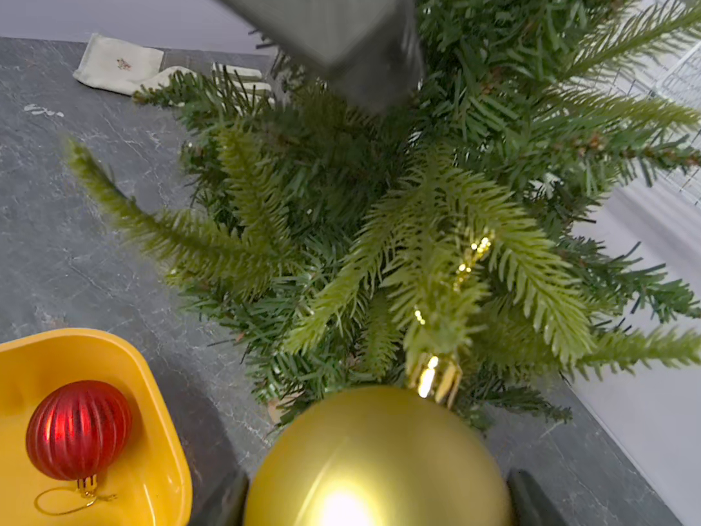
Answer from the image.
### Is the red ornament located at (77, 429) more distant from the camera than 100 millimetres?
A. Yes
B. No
A

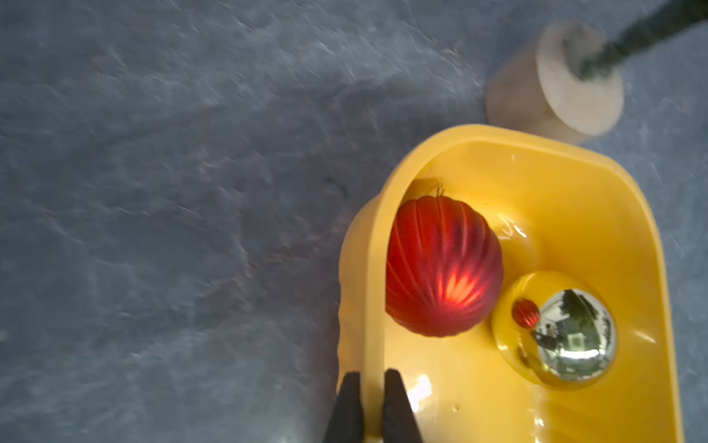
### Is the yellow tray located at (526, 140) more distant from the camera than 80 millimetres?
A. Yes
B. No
A

